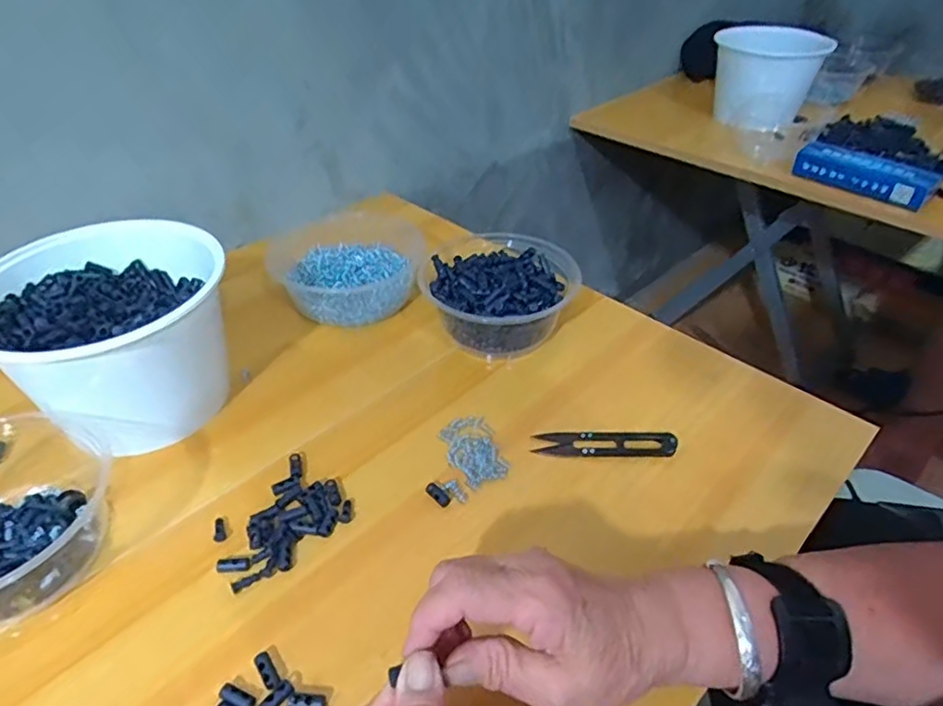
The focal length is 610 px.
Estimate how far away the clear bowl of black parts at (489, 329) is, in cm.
52.3
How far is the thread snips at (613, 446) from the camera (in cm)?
43.6
